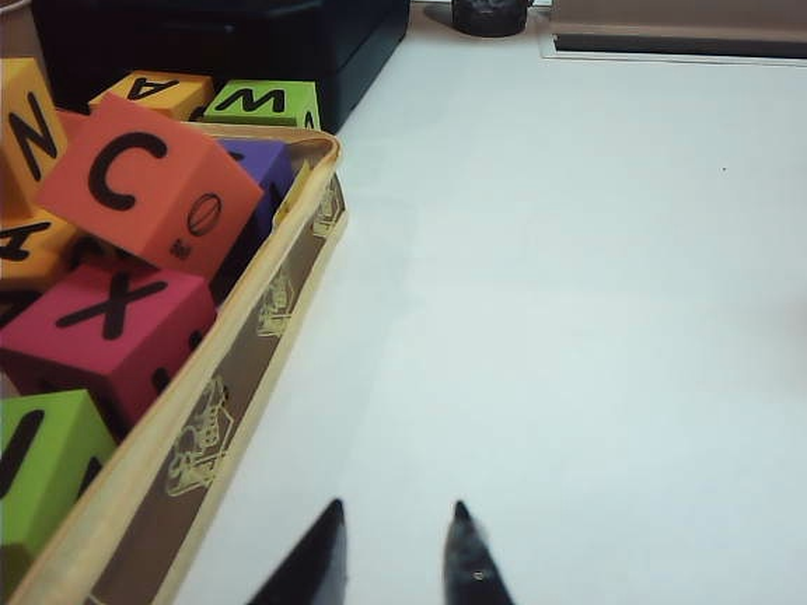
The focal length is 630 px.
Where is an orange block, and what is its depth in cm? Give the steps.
Location: (142, 178)
Endpoints: (122, 246), (188, 124)
Size in the image = sqrt((188 - 122)^2 + (246 - 124)^2) = 139 px
Actual size ≈ 5.1 cm
Distance from the camera = focal length * actual size / size in the image = 630 * 5.1 / 139 = 23.1 cm
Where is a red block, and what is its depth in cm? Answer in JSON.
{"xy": [114, 331], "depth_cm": 21.2}
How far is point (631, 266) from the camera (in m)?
0.33
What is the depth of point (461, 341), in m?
0.29
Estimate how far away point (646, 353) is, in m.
0.28
